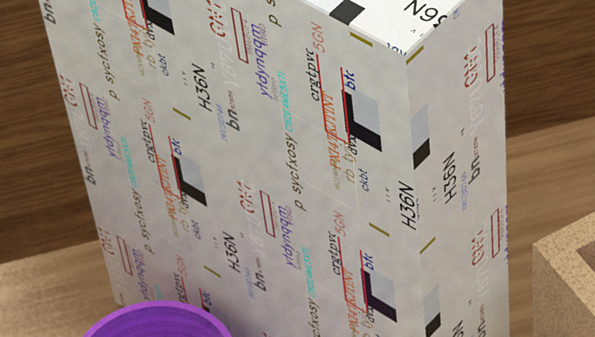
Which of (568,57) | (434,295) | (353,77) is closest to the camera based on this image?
(353,77)

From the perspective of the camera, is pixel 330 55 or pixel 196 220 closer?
pixel 330 55

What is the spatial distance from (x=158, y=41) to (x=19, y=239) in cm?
48.9

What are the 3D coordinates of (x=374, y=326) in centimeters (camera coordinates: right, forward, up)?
(3.0, 81.9, -6.3)

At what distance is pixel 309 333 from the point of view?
0.86m

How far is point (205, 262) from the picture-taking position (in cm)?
88.7

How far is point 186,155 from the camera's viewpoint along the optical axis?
2.738ft

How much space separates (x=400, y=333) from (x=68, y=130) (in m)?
0.43

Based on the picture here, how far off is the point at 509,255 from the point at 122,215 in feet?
0.63

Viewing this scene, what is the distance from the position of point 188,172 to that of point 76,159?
383mm

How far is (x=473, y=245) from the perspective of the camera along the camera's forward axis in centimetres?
79.1

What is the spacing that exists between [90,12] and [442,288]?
6.91 inches

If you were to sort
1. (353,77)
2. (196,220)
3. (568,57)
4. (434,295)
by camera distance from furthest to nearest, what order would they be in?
(568,57) > (196,220) > (434,295) > (353,77)

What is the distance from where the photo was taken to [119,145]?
0.87m

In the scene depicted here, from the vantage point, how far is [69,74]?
0.86 m

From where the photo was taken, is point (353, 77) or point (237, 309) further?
point (237, 309)

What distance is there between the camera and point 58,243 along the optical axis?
4.153 feet

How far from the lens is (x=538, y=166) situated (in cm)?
101.8

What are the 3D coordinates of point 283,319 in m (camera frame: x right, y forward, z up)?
(-0.006, 0.871, -0.064)

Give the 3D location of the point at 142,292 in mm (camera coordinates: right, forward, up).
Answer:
(-72, 956, -57)

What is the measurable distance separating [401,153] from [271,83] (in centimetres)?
6.0

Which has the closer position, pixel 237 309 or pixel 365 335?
pixel 365 335

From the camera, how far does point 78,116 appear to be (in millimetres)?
880
